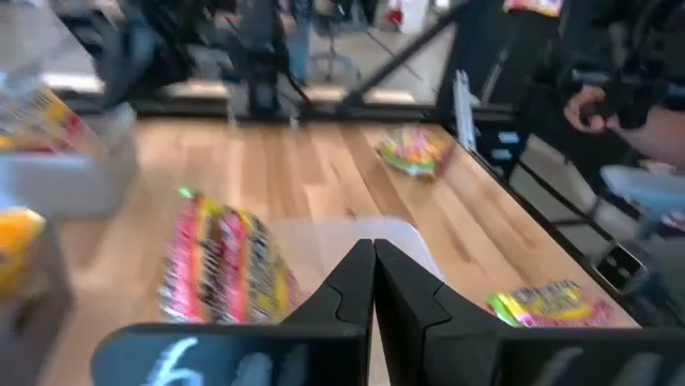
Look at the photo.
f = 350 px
Pixel <463, 101> or pixel <572, 248>, farther from camera?
a: pixel <572, 248>
b: pixel <463, 101>
b: pixel <463, 101>
Which object has the greater depth, pixel <516, 309> or the red-and-green Maruchan packet located at <219, 263>?
a: the red-and-green Maruchan packet located at <219, 263>
b: pixel <516, 309>
b: pixel <516, 309>
How far does pixel <516, 309> sit from the red-and-green Maruchan packet located at <219, 263>?
a: 16.0 centimetres
b: 25.6 centimetres
c: 65.6 centimetres
d: 41.0 centimetres
b: 25.6 centimetres
what's the real distance pixel <572, 248> to pixel <277, 321>
a: 74.1 centimetres
b: 41.3 centimetres
b: 41.3 centimetres
Could you estimate how far pixel <321, 166> is from the camera?
a: 115.2 centimetres
b: 53.5 centimetres
c: 11.6 centimetres
d: 24.9 centimetres
b: 53.5 centimetres
how far between pixel <48, 227> and pixel <321, 166>
a: 34.2 centimetres
b: 7.7 centimetres
c: 3.7 centimetres
d: 16.3 centimetres
a: 34.2 centimetres
